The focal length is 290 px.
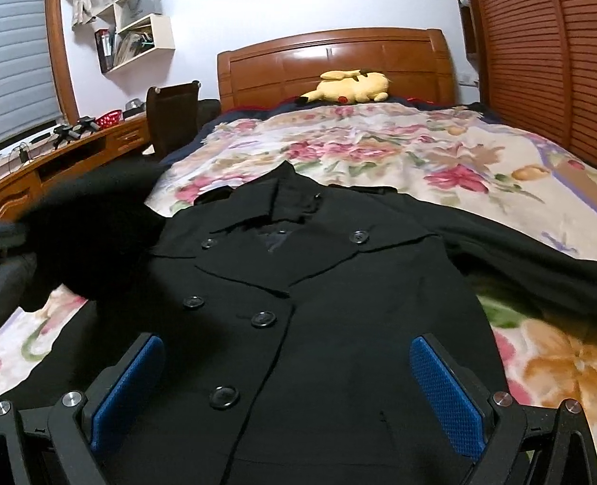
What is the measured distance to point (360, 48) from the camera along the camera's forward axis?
57.29 inches

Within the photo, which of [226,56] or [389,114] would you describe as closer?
[389,114]

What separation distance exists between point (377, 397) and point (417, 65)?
1802 millimetres

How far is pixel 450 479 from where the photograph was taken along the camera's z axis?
102 millimetres

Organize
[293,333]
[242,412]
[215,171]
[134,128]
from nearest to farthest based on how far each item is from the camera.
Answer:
1. [242,412]
2. [293,333]
3. [215,171]
4. [134,128]

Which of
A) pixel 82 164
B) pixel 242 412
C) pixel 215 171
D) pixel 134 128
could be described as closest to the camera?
pixel 242 412

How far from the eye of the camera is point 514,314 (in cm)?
20.0

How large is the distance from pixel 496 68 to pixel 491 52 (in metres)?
0.097

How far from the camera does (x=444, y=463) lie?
11.2 cm

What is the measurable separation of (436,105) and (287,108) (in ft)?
2.577

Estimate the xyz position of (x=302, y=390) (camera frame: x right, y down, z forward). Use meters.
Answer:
(0.003, 0.090, 0.170)

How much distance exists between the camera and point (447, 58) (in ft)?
4.514

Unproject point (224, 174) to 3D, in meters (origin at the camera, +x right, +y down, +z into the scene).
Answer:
(-0.176, -0.163, 0.694)

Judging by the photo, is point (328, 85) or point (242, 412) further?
point (328, 85)

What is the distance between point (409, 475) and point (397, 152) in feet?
2.115

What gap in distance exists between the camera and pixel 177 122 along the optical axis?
4.327 ft

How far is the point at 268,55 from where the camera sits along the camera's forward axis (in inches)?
62.13

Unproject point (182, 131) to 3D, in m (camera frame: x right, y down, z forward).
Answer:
(-0.577, -0.566, 1.373)

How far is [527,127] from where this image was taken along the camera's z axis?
0.876 meters

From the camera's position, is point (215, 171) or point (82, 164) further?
point (82, 164)

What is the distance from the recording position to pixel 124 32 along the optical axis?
1.445 meters

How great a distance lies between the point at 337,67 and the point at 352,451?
5.859 ft

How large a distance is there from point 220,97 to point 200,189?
1.393m
